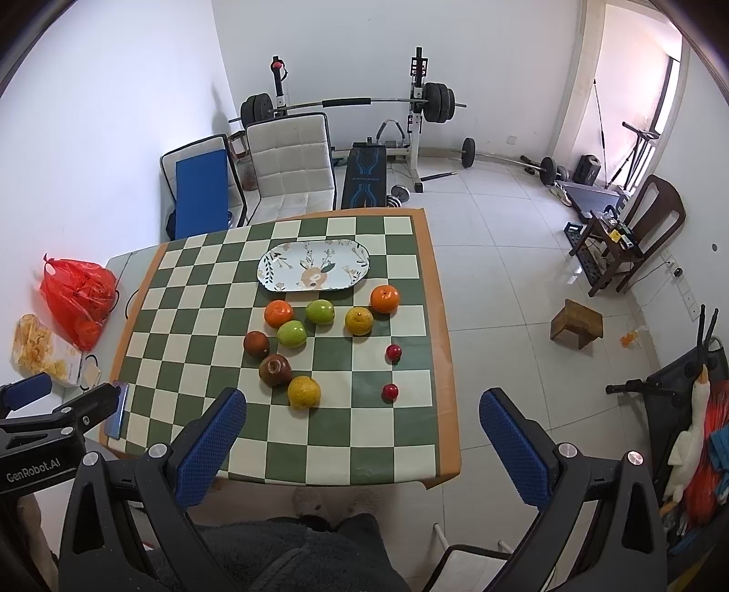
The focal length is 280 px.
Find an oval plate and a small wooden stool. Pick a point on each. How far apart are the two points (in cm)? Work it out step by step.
Oval plate: pixel (332, 264), depth ≈ 68.8 cm
Small wooden stool: pixel (575, 317), depth ≈ 117.0 cm
Difference in the image plane ≈ 120.9 cm
Depth difference = 117.0 - 68.8 = 48.2 cm
Straight-line distance = √(difference in the image plane² + depth difference²) = √(120.9² + 48.2²) = 130.2 cm
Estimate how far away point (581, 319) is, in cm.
116.4
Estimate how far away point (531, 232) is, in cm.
178.0
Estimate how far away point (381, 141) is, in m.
2.131
